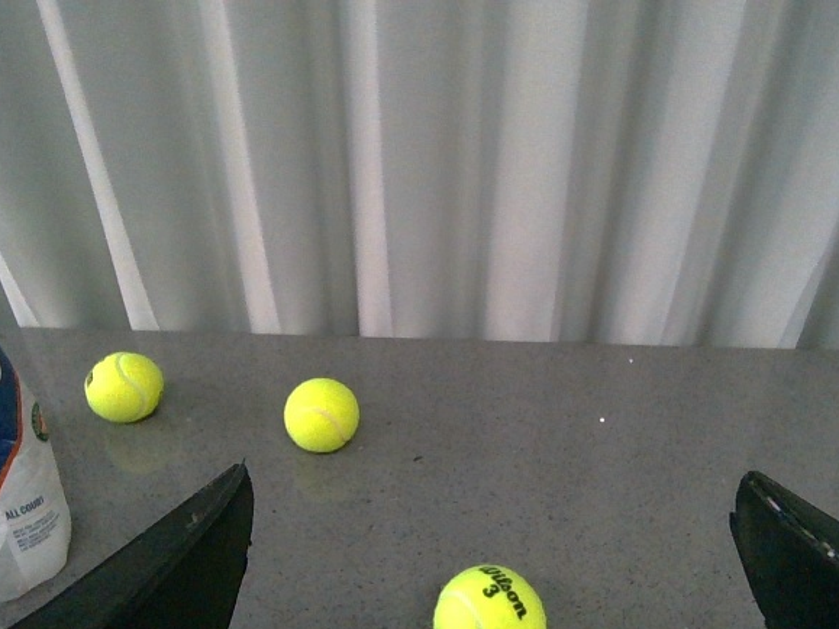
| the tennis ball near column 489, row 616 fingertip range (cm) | 25 |
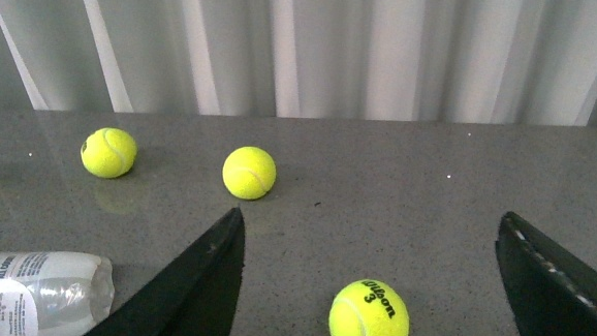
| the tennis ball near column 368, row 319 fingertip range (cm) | 25 |
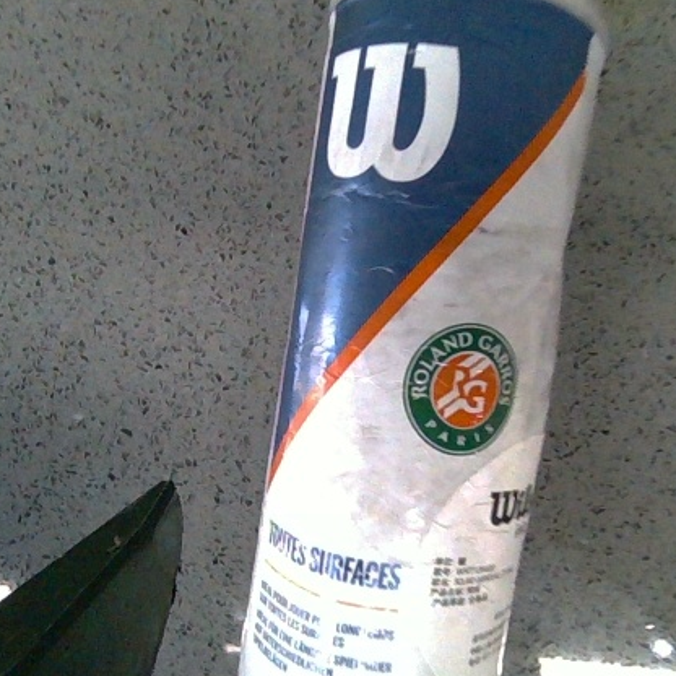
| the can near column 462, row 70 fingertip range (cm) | 9 |
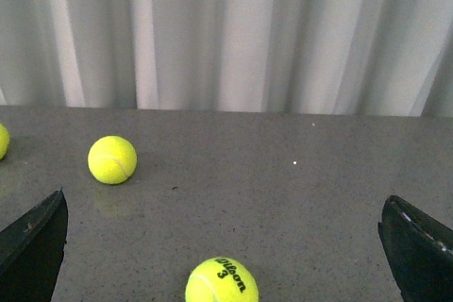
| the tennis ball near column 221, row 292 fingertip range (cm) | 25 |
